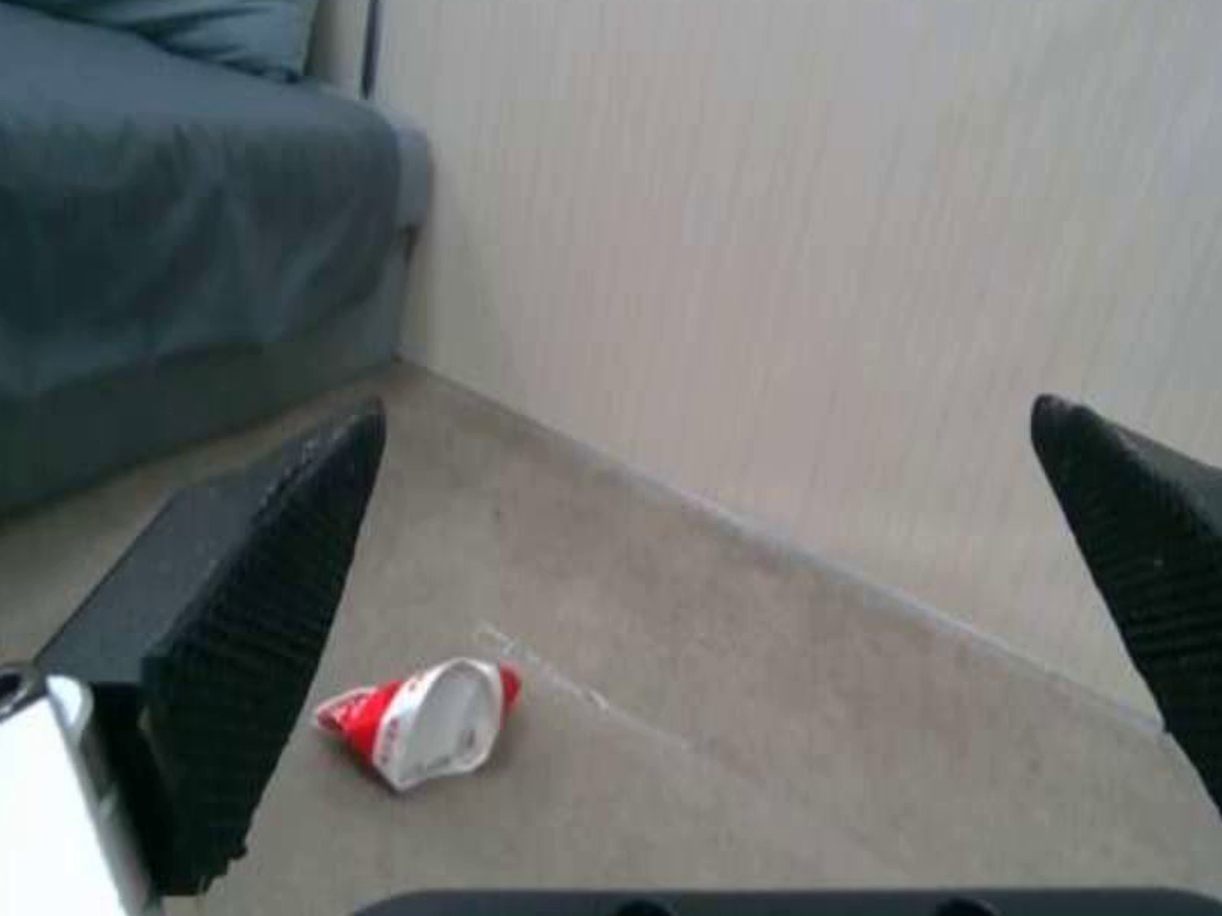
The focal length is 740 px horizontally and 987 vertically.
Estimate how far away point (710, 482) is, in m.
1.093
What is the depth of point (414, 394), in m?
1.110
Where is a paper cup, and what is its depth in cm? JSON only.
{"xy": [421, 719], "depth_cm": 55.2}
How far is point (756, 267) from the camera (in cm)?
100.4
